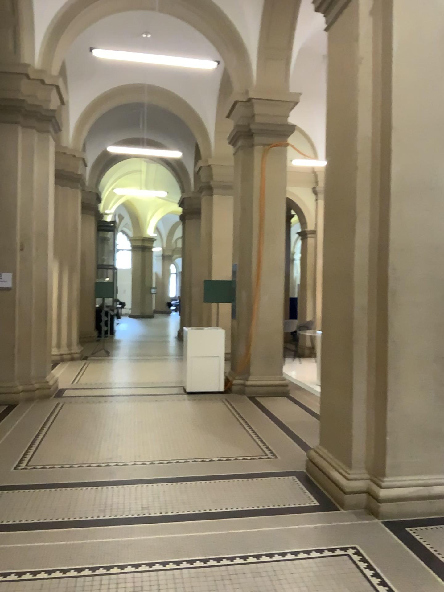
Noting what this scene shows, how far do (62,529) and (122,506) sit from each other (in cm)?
49

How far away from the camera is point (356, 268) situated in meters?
3.93

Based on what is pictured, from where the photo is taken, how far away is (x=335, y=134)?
4062mm

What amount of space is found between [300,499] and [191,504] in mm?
832

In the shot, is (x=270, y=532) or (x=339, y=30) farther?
(x=339, y=30)

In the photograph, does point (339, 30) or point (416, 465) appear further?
point (339, 30)

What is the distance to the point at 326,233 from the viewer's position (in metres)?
4.21

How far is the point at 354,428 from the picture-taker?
12.7 feet

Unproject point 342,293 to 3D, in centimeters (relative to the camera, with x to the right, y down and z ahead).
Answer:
(98, 0, 407)

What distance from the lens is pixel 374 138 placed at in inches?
148

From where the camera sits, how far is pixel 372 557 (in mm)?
2982

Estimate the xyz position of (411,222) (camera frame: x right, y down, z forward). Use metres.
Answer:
(1.39, -0.53, 3.64)

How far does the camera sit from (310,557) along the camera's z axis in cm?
299

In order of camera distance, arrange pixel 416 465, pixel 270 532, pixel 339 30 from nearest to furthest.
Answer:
1. pixel 270 532
2. pixel 416 465
3. pixel 339 30

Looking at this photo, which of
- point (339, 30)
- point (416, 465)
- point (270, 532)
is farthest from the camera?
point (339, 30)

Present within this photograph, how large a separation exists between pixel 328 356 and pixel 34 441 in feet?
9.79

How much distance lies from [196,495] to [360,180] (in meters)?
2.76

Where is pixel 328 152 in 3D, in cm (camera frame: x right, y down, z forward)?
(88, -118, 412)

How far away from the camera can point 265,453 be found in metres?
4.75

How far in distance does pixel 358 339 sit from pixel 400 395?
1.67 feet

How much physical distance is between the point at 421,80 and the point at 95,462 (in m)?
4.12

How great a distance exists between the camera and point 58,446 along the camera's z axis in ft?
15.7
